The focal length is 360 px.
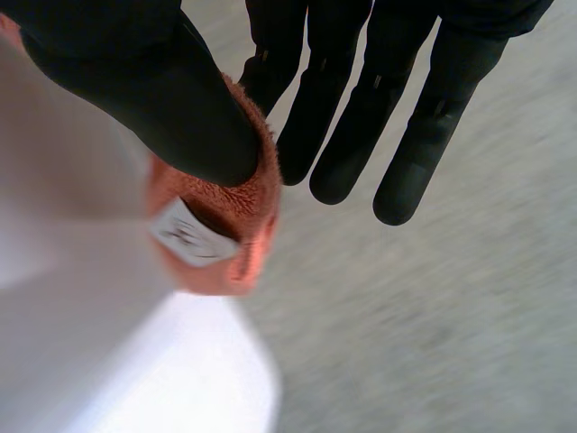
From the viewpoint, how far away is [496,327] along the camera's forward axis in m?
0.553

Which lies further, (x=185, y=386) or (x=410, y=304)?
(x=410, y=304)

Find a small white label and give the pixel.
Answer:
(187,236)

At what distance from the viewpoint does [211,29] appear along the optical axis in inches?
21.57

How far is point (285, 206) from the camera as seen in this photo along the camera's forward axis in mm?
571

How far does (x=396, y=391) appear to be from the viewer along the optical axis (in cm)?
58.5

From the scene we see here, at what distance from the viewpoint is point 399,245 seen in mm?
555

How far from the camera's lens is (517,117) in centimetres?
51.3

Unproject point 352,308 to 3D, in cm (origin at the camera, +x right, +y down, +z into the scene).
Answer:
(11.0, 15.5, 57.6)

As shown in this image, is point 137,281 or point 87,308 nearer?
point 87,308

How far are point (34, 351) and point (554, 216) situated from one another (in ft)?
2.122

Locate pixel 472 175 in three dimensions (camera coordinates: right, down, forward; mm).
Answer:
(281, -57, 530)

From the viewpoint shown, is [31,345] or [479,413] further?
[479,413]

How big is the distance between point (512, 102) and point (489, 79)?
0.047 metres

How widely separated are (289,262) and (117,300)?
29.0cm

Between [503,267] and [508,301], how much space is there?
0.056m

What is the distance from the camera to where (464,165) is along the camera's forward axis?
20.85 inches

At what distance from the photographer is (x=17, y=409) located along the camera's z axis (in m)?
0.217
